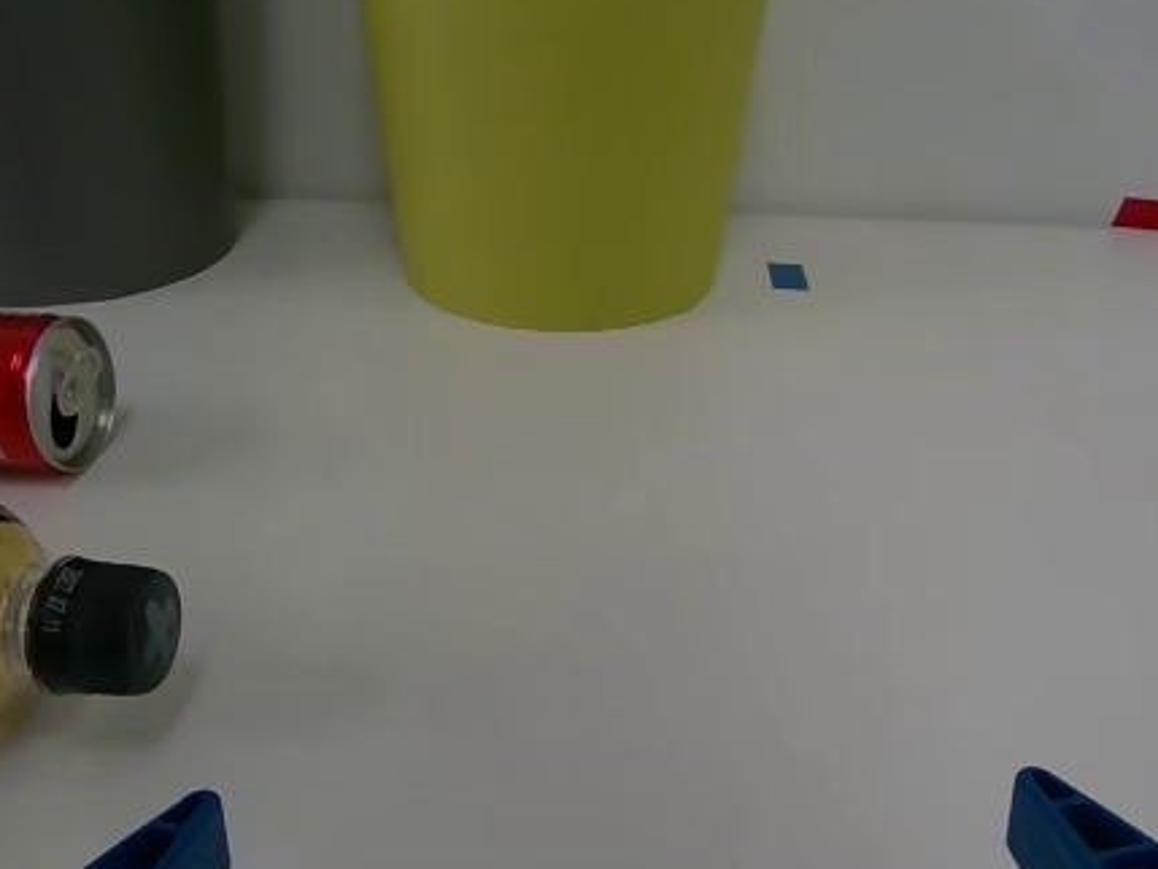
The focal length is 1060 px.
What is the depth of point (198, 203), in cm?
51.8
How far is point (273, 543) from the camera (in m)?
0.34
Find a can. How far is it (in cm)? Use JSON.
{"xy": [31, 389], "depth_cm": 33.7}
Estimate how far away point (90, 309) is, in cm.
48.6
